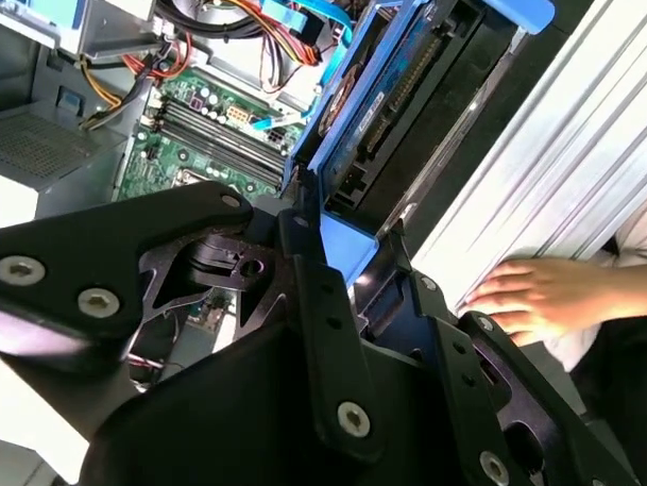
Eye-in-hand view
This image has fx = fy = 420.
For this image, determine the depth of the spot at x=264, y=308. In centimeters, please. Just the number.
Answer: 10.2
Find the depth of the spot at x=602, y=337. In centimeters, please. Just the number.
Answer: 80.6
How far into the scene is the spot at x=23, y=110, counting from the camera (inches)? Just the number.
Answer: 15.1
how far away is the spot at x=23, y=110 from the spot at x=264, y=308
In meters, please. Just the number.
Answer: 0.410
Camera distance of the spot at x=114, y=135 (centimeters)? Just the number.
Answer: 42.7
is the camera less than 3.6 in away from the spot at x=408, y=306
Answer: Nope
